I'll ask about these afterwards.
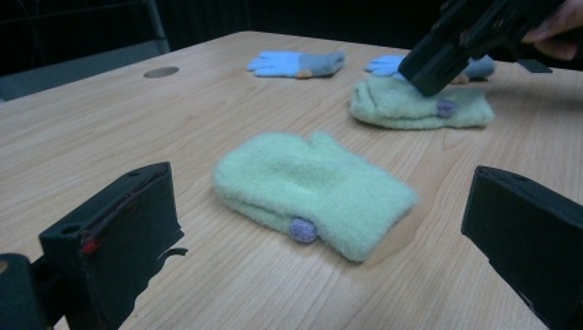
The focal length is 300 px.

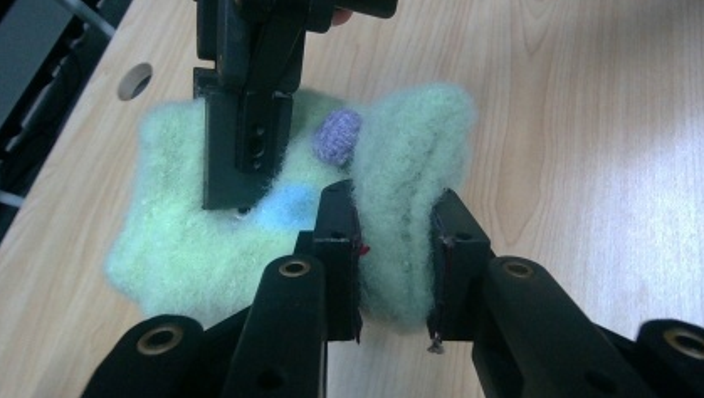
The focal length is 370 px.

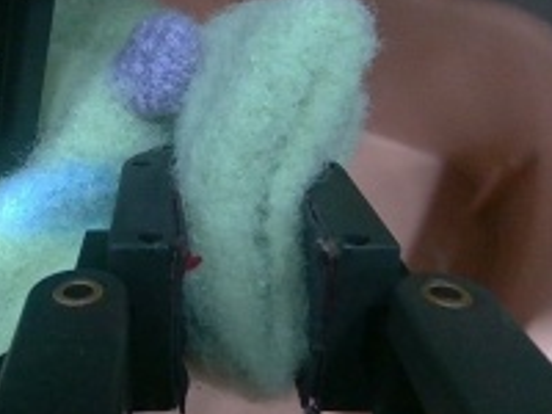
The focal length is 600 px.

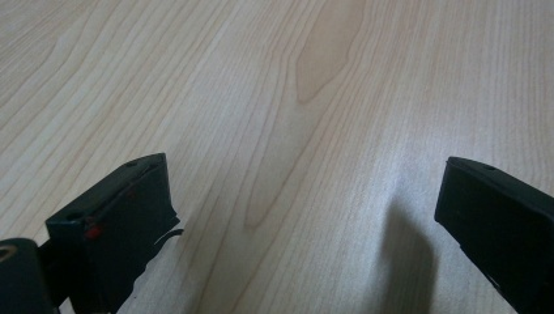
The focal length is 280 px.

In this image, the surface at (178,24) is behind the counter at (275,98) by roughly 2.1 centimeters.
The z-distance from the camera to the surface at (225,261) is 9.9 centimeters.
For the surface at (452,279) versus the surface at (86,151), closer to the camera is the surface at (452,279).
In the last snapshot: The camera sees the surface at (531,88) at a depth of 12.9 centimeters.
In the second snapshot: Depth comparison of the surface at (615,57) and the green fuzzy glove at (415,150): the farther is the surface at (615,57).
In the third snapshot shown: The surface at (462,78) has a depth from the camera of 15.0 centimeters.
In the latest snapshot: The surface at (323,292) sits 9.5 centimeters from the camera.
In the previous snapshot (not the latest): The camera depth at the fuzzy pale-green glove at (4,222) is 8.8 centimeters.
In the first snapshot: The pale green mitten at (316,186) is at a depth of 17.4 centimeters.
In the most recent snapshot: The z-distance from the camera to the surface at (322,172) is 11.3 centimeters.
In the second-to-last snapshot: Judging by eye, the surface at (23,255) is 8.9 centimeters from the camera.
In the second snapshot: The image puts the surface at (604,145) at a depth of 20.0 centimeters.
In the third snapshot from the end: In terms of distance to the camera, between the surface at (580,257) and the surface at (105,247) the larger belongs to the surface at (105,247).
